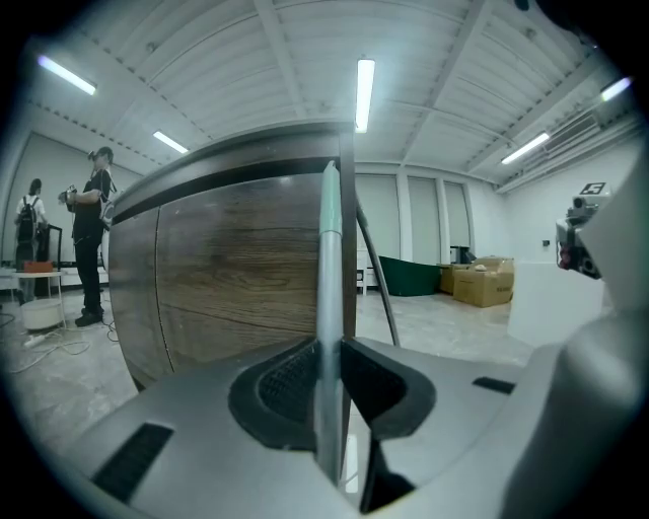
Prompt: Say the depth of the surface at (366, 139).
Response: Approx. 247 centimetres.

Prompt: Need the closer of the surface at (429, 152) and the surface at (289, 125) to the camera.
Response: The surface at (289, 125).

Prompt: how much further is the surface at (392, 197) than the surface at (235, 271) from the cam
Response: Approx. 296 centimetres.

